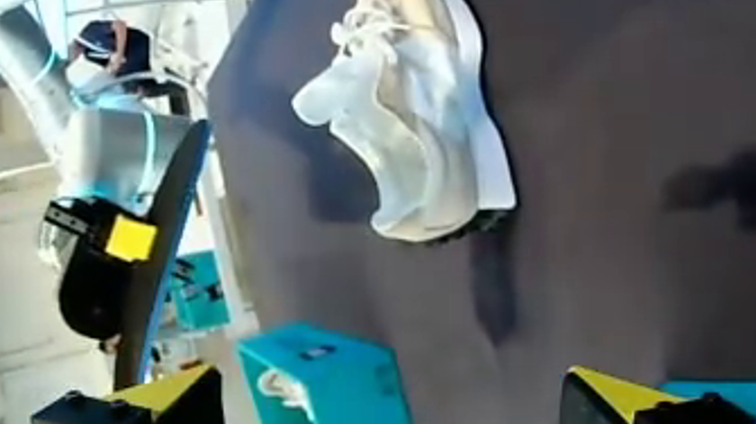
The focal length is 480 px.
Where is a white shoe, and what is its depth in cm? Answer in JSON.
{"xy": [400, 93], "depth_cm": 37.4}
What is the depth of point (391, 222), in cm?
38.9
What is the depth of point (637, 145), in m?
0.31
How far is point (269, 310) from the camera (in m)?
1.08
